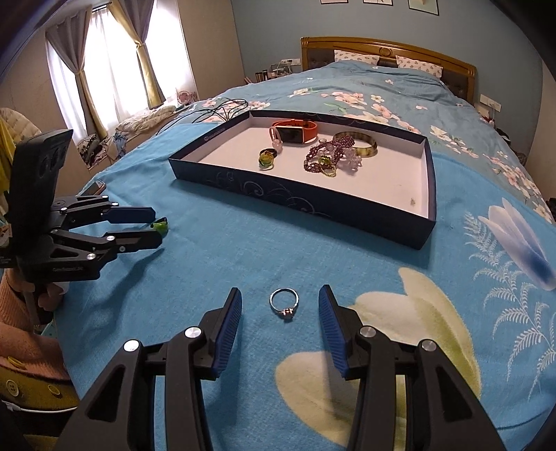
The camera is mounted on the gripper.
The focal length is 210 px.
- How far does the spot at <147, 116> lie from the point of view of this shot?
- 160.5 centimetres
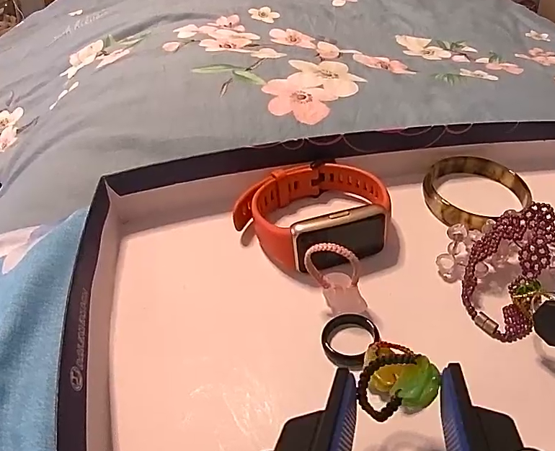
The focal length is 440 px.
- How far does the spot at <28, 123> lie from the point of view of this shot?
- 59.6 centimetres
